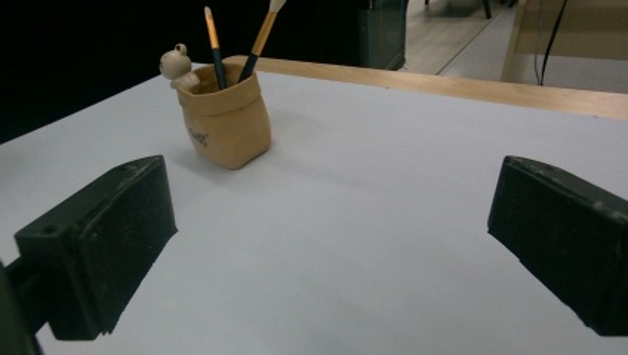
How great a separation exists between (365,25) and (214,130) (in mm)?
1373

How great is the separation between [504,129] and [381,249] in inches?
6.83

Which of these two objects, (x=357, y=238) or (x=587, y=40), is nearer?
(x=357, y=238)

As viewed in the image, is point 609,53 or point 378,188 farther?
point 609,53

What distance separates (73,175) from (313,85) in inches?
11.59

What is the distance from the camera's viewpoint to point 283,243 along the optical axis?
0.219 m

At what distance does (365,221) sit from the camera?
0.224 m

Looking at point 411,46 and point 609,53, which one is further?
point 411,46

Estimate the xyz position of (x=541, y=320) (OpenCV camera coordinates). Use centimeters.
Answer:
(11.1, 7.0, 15.5)

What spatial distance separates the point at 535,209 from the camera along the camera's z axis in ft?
0.252

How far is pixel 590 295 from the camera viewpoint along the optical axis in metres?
0.064

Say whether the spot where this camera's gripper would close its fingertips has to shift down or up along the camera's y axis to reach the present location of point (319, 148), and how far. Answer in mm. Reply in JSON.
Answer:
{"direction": "up", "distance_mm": 34}

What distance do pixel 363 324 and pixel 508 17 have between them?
3.294 m

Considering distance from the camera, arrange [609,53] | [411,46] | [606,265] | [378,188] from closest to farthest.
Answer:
[606,265], [378,188], [609,53], [411,46]

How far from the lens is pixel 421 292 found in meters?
0.176

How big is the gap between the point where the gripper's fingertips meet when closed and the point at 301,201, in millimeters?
139

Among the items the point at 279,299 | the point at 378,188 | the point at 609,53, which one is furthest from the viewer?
the point at 609,53

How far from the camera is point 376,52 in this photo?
5.377 ft

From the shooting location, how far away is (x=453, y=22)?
9.177 feet

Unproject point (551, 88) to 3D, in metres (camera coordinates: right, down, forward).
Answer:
(0.279, -0.105, 0.374)

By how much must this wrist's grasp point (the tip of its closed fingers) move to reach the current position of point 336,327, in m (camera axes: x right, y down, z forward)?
(0.004, 0.072, 0.056)

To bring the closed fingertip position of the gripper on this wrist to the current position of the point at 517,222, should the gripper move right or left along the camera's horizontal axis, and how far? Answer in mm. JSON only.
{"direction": "right", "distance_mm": 44}

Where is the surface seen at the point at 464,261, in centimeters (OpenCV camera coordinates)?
(8.8, 4.9, 18.7)

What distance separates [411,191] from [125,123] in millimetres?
383

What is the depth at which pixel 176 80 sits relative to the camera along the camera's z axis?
0.277 m

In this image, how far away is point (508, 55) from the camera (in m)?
1.297

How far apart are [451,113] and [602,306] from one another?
0.942 feet
